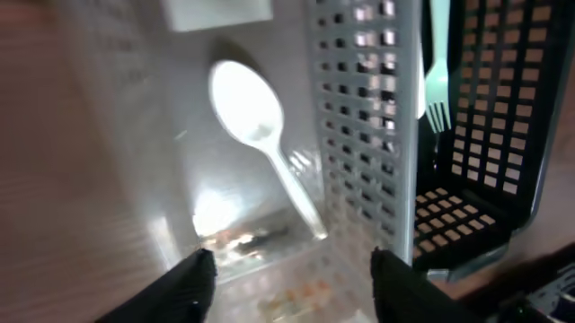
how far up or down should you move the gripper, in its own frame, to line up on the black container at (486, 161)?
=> 3.2 cm down.
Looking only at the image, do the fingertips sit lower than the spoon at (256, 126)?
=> Yes.
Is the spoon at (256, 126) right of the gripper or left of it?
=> Left.
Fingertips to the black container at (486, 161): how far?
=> 21.7 cm.
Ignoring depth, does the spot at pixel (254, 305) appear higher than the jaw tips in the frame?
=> No.
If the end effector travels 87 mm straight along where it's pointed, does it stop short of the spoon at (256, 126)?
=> Yes.
